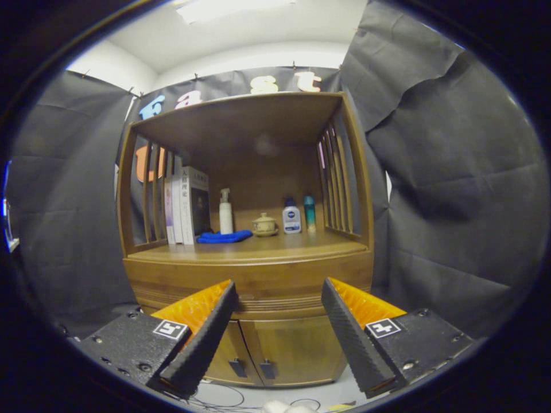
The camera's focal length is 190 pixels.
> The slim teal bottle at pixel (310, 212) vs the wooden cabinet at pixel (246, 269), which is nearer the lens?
That would be the wooden cabinet.
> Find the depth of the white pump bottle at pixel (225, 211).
Close to 61.2 cm.
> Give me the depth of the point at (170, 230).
Approximately 51.7 cm.
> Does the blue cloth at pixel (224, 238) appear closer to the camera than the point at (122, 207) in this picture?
Nope
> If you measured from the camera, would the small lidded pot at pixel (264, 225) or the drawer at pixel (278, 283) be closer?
The drawer is in front.
